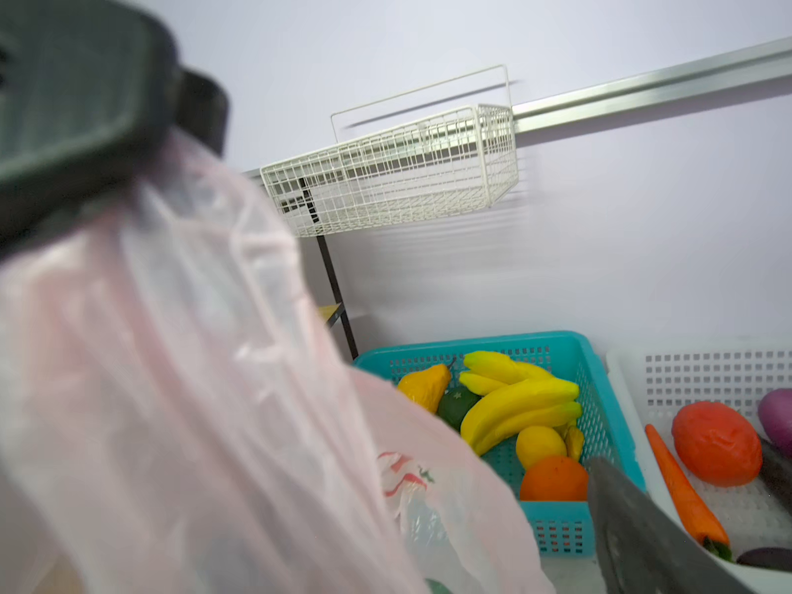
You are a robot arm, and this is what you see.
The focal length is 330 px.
Question: Nudge the yellow toy fruit at (540, 442) a little leftward in the picture: are the orange toy fruit at (715, 438) and the yellow toy fruit at (540, 442) then further apart or closer together?
Answer: further apart

Question: Cropping steadily from the left border, which object starts losing pixels first: the orange toy fruit at (715, 438) or the yellow toy fruit at (540, 442)?
Answer: the yellow toy fruit

